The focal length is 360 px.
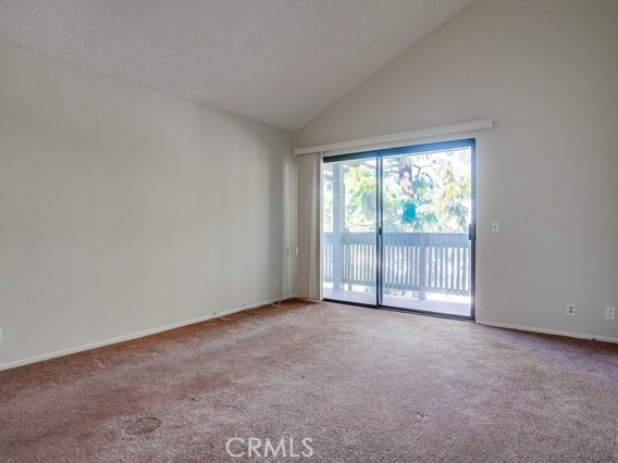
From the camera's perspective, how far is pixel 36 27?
2659 millimetres

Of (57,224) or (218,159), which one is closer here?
(57,224)

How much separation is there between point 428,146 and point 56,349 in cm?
411

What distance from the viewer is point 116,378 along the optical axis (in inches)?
99.3

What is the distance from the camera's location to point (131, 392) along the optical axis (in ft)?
7.53

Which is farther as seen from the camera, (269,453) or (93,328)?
(93,328)

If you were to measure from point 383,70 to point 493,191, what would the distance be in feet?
6.73

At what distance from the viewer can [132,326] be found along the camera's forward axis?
11.3 feet

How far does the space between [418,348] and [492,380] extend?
0.74m

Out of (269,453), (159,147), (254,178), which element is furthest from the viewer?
(254,178)

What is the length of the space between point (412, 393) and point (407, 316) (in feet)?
6.58

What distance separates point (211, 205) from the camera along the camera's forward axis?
4.18 meters

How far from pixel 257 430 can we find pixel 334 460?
450 millimetres

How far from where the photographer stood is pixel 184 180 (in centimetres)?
391

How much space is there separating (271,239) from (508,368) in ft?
10.7

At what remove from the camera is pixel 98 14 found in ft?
8.84

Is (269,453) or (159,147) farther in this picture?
(159,147)

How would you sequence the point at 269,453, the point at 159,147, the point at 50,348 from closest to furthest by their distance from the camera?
the point at 269,453, the point at 50,348, the point at 159,147

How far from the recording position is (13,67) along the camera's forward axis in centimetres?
276

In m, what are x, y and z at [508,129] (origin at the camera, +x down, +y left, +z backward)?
(-1.05, -2.06, -3.59)

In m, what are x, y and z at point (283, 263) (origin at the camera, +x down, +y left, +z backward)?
(0.46, 0.36, -5.15)

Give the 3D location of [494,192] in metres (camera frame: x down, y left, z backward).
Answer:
(-0.41, -1.96, -3.68)

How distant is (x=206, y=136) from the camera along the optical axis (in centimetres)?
412
